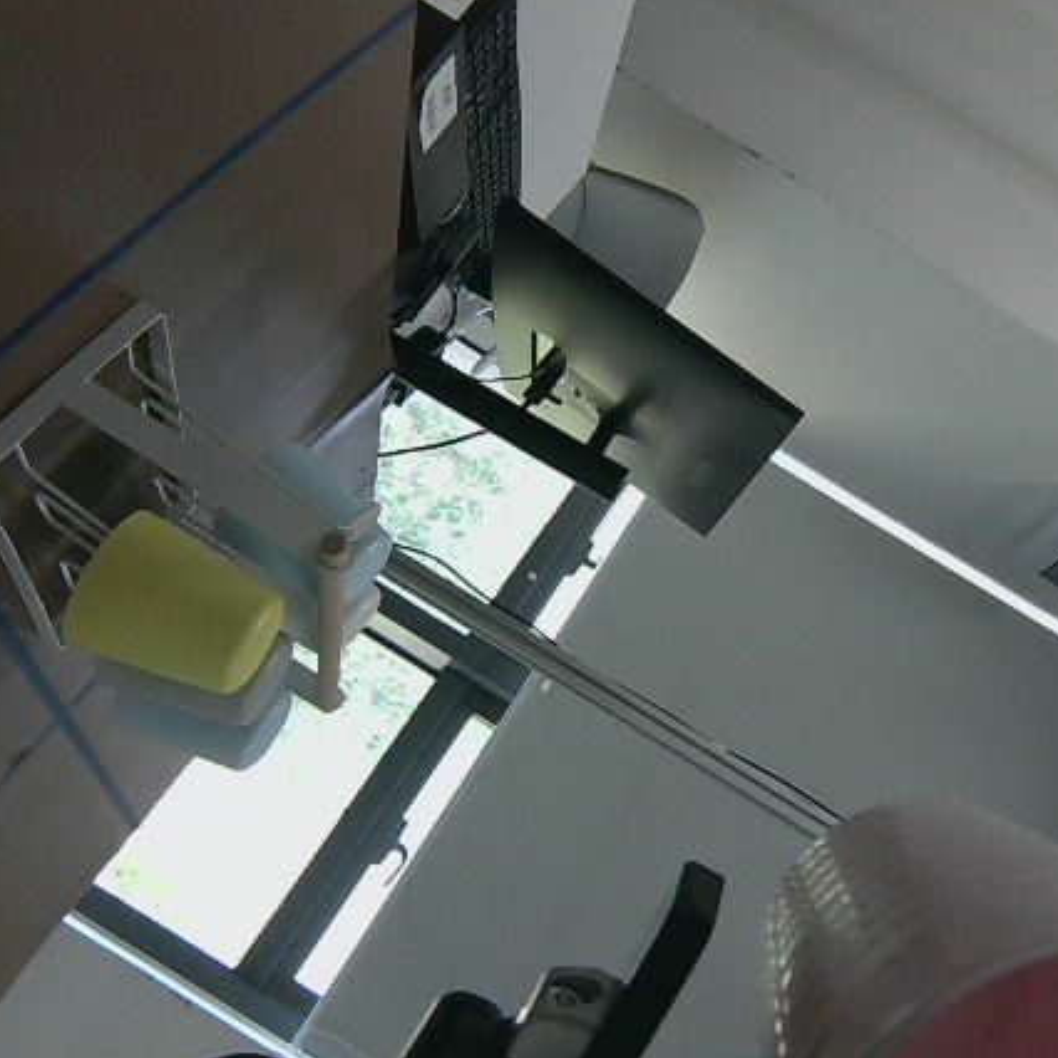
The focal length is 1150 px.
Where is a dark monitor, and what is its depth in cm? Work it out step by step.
Pixel: (627, 381)
Opposite edges: (493, 284), (754, 474)
Size in pixels = sqrt((754 - 493)^2 + (474 - 284)^2) = 323 px
Actual size ≈ 31.2 cm
Distance from the camera = focal length * actual size / size in pixels = 1150 * 31.2 / 323 = 111.1 cm
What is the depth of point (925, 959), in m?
0.16
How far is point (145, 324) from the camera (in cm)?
61.5
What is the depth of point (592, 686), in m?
1.35
